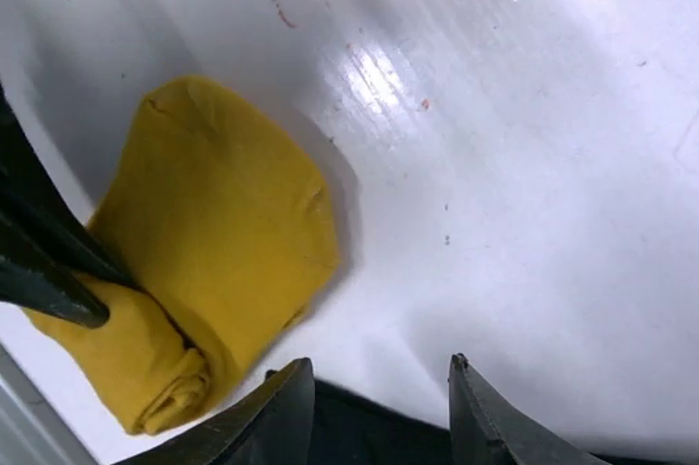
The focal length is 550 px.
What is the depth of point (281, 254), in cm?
17.6
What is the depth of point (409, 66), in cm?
15.1
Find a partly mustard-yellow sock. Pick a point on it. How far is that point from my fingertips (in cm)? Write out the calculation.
Where the fingertips would meet: at (378, 372), depth ≈ 14.9 cm
Partly mustard-yellow sock: at (213, 211), depth ≈ 18.0 cm
Ahead = object depth − fingertip depth = 18.0 − 14.9 = 3.1 cm
Right of the fingertips ≈ -5.6 cm
Down from the fingertips ≈ -4.9 cm
Distance = √(ahead² + right² + down²) = √(3.1² + (-5.6)² + (-4.9)²) = 8.1 cm
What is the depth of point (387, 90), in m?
0.15
